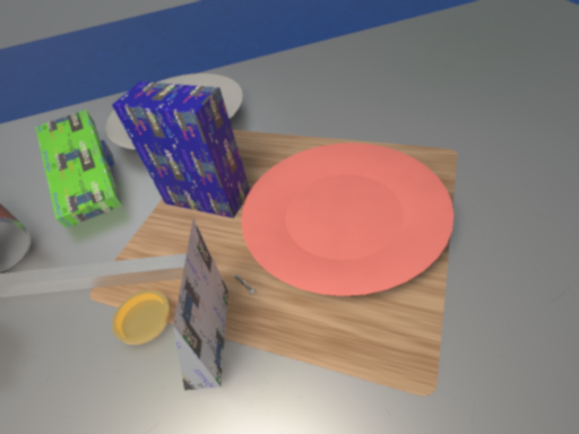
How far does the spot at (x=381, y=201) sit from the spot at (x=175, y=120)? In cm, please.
24.4 centimeters

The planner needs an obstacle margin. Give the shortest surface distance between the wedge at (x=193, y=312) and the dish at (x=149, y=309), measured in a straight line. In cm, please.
2.5 centimeters

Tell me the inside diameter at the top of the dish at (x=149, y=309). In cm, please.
4.9 centimeters

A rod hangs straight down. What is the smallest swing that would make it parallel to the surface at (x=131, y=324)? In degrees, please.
90 deg

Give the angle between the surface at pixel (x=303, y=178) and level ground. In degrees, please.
18 deg

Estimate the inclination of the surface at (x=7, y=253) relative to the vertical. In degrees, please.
0 deg

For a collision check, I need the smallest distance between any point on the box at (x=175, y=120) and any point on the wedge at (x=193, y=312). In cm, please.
10.2 centimeters

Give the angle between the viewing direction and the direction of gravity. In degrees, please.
44 deg

